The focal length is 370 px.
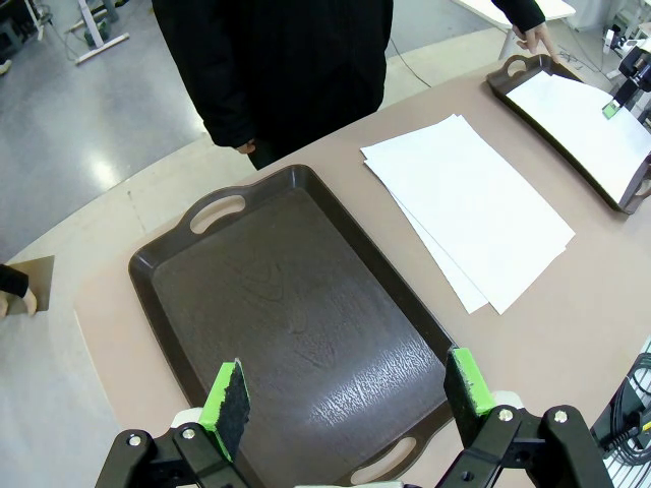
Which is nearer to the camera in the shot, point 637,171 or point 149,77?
point 637,171

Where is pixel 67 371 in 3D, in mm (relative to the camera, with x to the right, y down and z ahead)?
(-1068, 507, 1204)

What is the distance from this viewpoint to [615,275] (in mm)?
468

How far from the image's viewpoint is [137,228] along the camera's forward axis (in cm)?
148.3

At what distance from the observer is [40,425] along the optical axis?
42.85 inches

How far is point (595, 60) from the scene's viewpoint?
6.700 ft

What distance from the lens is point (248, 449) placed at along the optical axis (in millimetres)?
372

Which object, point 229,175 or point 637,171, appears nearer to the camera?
point 637,171

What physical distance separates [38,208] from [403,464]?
2068mm

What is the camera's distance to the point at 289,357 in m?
0.420

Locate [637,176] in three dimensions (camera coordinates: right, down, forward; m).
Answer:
(0.649, -0.152, 0.556)

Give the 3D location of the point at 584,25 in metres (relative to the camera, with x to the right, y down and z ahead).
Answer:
(2.178, -1.880, 2.114)

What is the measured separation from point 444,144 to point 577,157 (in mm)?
280

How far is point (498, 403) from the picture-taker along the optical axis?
10.0 centimetres

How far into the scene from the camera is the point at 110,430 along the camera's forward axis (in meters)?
1.112

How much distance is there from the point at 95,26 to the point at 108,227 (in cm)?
171.1

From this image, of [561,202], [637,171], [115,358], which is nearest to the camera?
[115,358]

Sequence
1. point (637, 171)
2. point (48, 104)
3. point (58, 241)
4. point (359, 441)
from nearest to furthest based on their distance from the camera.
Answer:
point (359, 441) → point (637, 171) → point (58, 241) → point (48, 104)

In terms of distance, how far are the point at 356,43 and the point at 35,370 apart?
1716mm

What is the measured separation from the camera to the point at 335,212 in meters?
0.487

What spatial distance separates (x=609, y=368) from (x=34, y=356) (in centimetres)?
191.7

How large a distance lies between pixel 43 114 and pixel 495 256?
2.730 meters

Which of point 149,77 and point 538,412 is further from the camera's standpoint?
point 149,77
